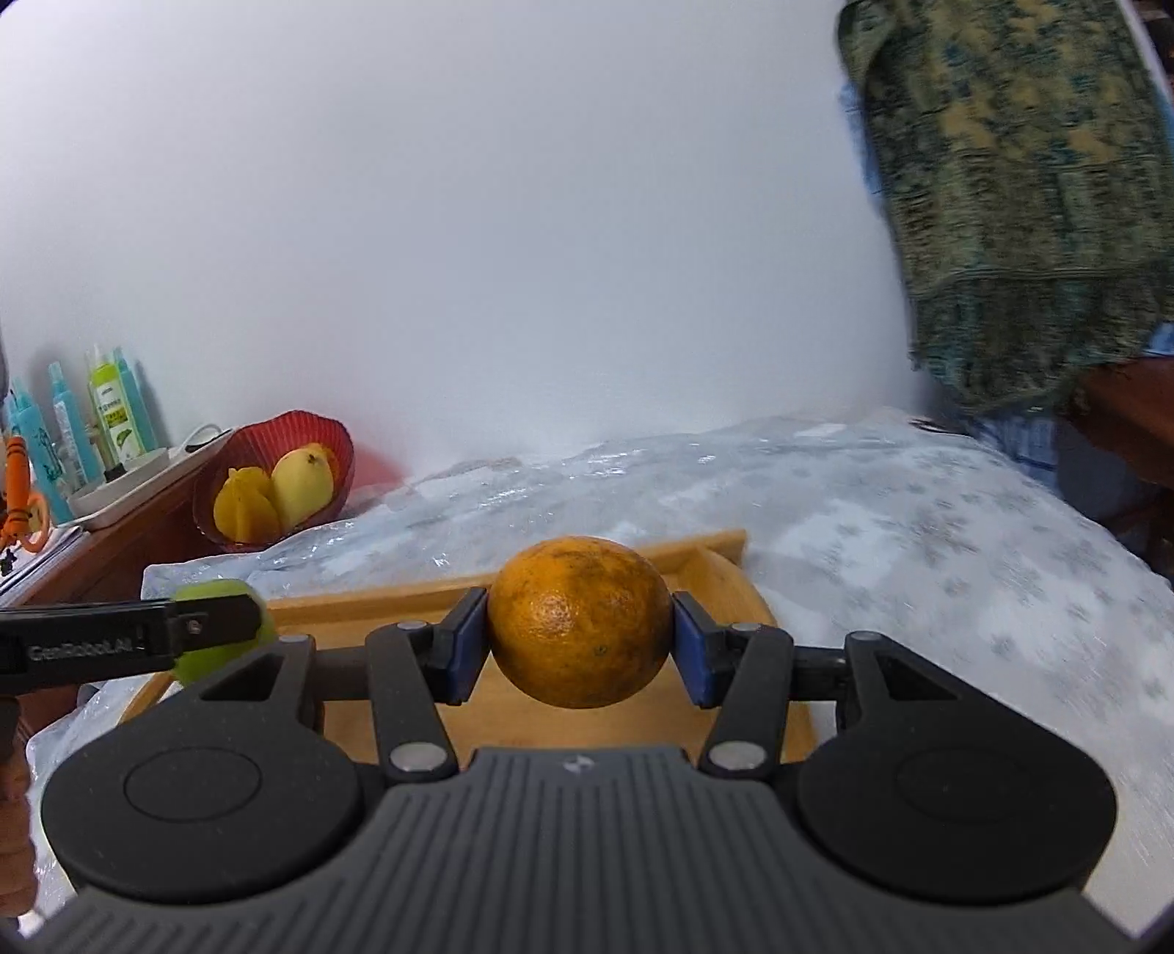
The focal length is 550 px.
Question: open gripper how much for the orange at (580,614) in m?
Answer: approx. 0.044 m

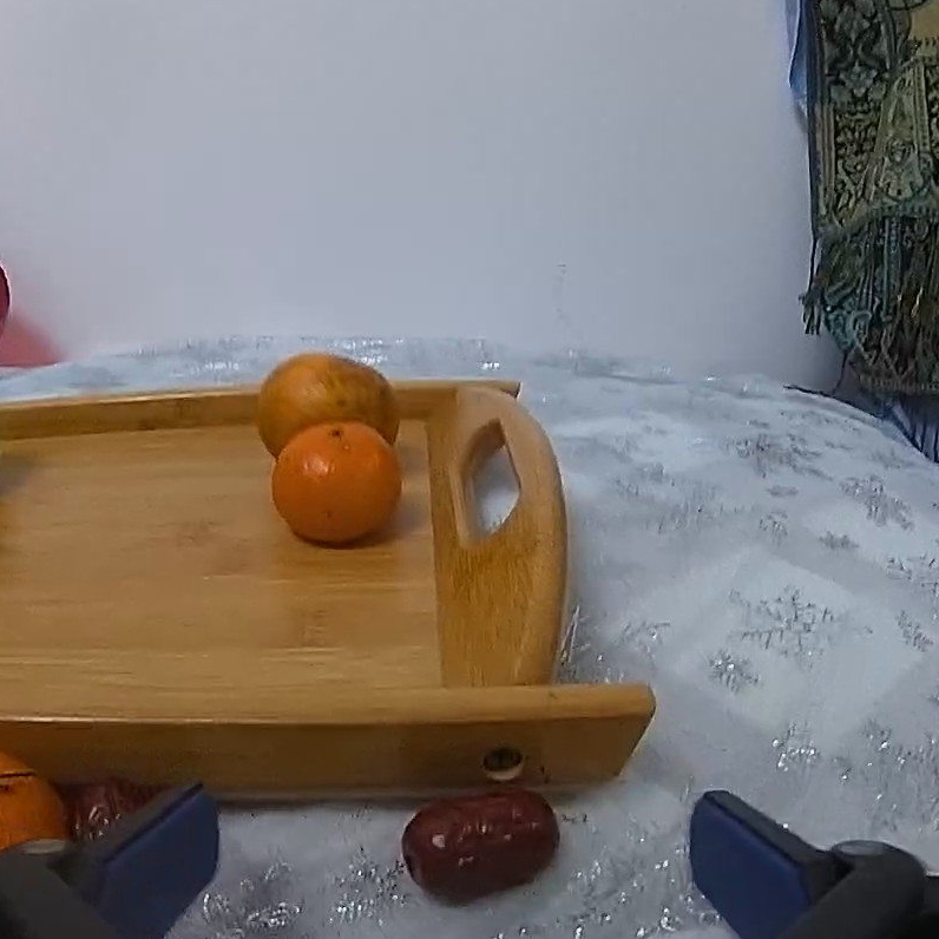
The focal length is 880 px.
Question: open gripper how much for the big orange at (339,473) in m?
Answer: approx. 0.042 m

